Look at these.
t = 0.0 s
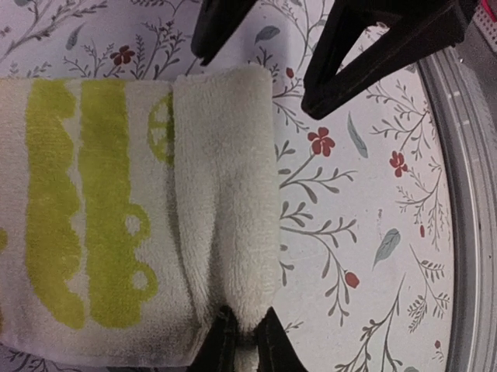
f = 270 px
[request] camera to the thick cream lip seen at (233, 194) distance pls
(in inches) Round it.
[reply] 4 in
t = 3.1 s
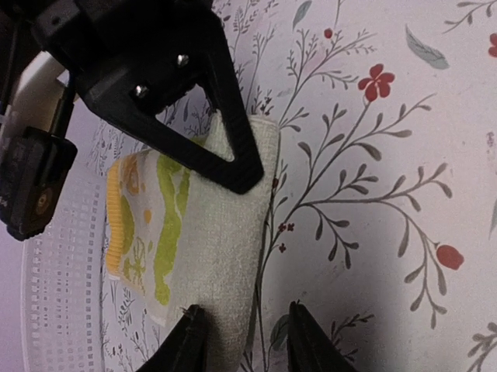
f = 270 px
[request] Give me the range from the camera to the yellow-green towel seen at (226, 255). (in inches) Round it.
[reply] 4 in
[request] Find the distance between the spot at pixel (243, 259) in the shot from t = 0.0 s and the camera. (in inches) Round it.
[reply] 3 in
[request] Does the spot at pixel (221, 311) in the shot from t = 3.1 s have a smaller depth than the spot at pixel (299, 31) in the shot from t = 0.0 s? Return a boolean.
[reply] True
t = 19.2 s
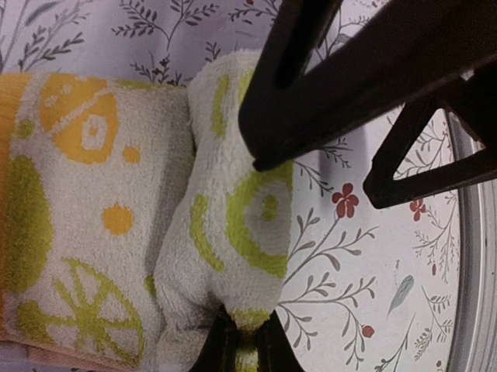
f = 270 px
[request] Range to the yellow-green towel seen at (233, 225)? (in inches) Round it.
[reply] 3 in
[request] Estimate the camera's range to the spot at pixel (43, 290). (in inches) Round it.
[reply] 3 in
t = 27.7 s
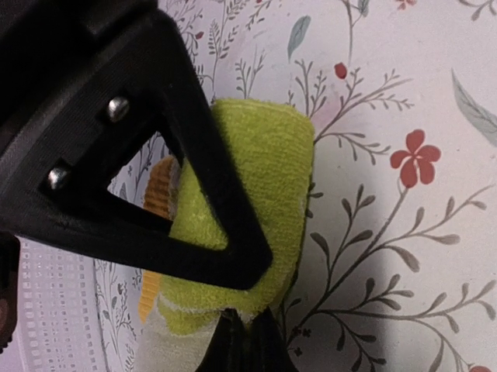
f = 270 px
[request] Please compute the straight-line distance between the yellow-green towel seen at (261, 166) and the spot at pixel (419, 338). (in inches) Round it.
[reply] 3 in
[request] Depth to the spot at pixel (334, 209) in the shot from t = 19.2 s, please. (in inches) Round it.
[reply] 5 in
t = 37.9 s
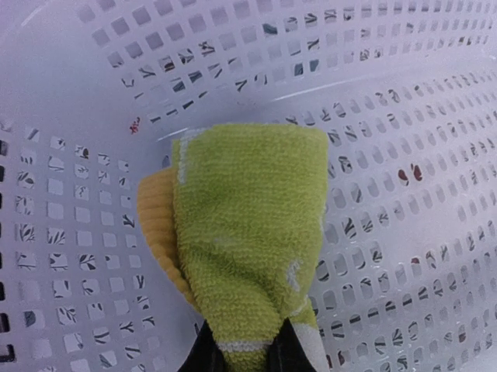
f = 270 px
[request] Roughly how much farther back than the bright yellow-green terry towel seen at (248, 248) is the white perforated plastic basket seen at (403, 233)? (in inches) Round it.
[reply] 2 in
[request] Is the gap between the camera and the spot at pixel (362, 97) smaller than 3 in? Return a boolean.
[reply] False
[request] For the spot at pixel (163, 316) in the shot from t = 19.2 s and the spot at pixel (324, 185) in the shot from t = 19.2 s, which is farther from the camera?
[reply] The spot at pixel (324, 185) in the shot from t = 19.2 s
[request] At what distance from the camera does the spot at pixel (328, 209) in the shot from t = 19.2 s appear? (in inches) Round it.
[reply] 5 in
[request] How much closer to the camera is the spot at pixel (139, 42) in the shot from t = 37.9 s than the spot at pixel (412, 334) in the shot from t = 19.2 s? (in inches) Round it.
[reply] 1 in
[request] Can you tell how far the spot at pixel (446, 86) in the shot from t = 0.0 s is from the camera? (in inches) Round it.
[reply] 9 in
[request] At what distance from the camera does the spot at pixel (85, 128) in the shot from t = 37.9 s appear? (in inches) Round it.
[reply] 5 in
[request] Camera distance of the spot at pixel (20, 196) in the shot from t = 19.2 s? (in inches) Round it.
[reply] 3 in
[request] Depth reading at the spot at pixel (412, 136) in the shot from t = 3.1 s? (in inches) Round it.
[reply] 3 in
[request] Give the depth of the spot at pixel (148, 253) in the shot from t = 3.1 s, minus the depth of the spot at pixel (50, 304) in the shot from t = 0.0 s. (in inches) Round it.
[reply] 4 in
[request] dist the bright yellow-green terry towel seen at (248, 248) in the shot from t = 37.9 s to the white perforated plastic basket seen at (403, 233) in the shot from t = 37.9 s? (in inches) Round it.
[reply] 4 in
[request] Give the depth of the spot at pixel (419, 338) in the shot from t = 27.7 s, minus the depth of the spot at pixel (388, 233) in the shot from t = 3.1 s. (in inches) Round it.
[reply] -1 in
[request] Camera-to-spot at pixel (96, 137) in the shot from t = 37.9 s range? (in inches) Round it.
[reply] 5 in
